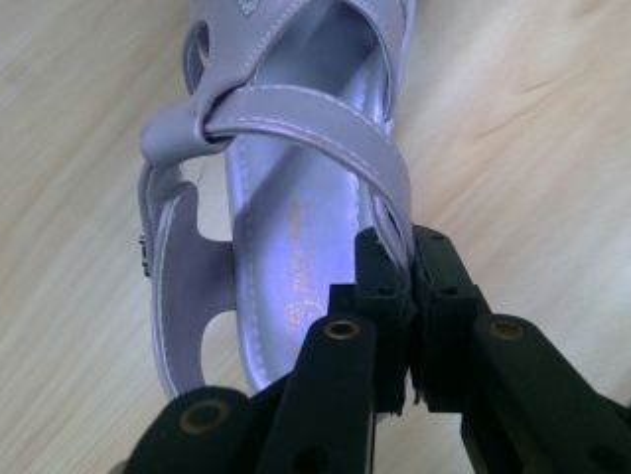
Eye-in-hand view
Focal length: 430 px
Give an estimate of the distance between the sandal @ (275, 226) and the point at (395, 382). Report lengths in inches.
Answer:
3.3 inches
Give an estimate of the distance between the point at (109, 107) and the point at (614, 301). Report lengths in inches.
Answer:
9.5 inches
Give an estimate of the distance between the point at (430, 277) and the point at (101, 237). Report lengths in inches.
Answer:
6.5 inches
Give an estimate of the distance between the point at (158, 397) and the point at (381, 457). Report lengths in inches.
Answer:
4.0 inches
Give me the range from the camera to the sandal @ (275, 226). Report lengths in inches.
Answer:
6.0 inches
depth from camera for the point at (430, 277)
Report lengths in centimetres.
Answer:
8.3 centimetres
